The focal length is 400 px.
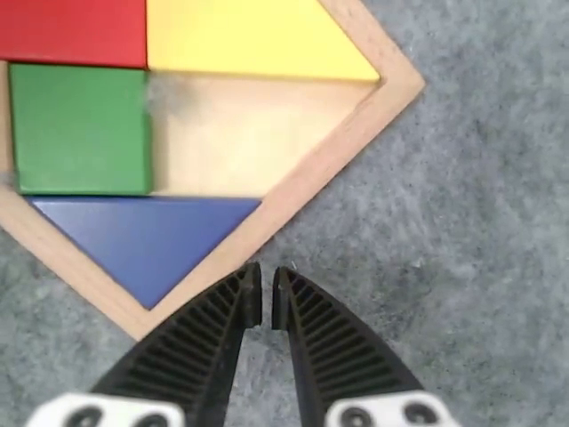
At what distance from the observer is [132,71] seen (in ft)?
0.382

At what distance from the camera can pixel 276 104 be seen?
5.05 inches

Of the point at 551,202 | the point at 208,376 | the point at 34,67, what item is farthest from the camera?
the point at 551,202

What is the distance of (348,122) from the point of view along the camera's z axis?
130 mm

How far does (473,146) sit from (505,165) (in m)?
0.014

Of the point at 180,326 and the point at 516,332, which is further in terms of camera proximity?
the point at 516,332

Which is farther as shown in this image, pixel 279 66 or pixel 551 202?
pixel 551 202

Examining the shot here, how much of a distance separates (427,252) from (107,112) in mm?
112

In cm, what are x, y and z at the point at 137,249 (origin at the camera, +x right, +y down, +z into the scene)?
(-4.8, 1.1, 12.2)

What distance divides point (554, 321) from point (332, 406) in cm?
11.8

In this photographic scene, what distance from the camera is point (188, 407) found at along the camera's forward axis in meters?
0.076

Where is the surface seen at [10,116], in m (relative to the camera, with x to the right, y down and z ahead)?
(-0.081, -0.027, 0.114)

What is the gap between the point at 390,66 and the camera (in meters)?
0.126

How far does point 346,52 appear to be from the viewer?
0.409ft

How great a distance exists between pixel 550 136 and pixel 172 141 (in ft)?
0.428

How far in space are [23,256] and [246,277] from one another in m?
0.073

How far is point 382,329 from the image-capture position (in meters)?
0.144

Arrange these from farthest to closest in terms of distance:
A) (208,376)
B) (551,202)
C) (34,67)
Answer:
(551,202)
(34,67)
(208,376)

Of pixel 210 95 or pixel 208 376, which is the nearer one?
pixel 208 376

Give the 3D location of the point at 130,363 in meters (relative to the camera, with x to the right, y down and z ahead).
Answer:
(-0.034, 0.031, 0.084)

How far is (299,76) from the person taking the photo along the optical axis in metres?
0.125

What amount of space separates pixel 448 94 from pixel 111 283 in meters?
0.125

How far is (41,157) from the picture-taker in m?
0.115
